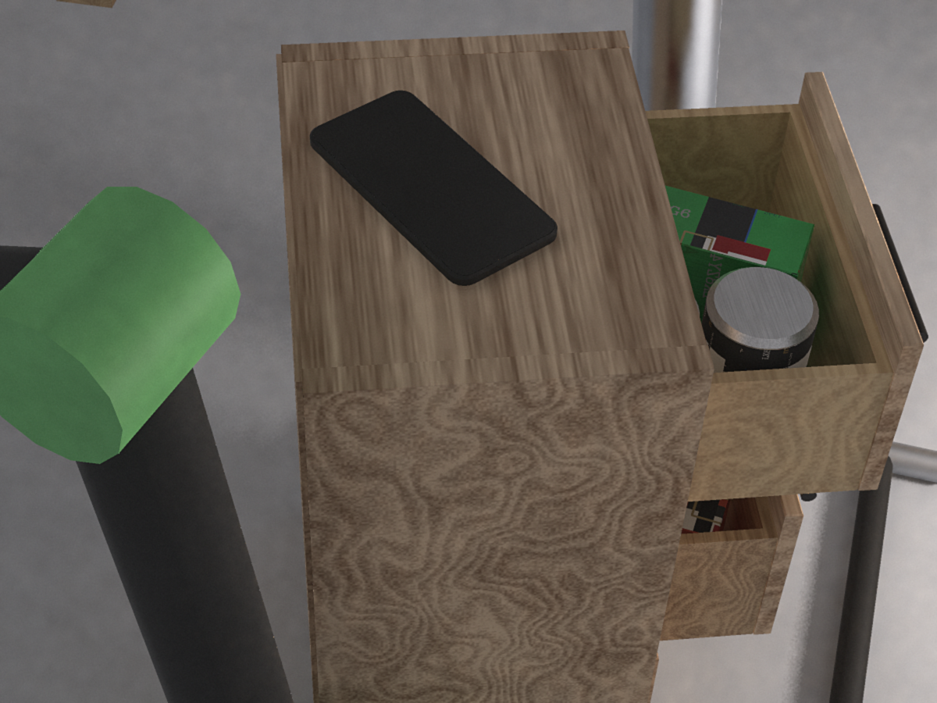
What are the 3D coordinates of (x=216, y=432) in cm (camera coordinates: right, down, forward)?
(-21.7, 7.0, 157.2)

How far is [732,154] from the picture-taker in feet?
4.027

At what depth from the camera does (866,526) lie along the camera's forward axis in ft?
4.909

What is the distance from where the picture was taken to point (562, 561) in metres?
1.109

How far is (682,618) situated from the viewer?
1.222 meters

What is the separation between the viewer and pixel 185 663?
1002 mm

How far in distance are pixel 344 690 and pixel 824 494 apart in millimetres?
532

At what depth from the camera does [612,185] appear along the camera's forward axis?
1.085 metres

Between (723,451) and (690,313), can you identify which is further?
(723,451)

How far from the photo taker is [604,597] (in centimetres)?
114.3

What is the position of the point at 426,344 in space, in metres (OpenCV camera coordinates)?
(-0.023, -0.004, 0.995)

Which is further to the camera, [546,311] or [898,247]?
[898,247]

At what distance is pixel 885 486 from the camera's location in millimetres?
1526

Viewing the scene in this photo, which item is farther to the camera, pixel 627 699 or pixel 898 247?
pixel 898 247

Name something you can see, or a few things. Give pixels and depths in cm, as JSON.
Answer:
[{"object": "phone", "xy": [433, 187], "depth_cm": 106.7}]

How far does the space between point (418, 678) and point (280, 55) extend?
0.411 m

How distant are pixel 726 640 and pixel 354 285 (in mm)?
567

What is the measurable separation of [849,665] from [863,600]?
0.207ft
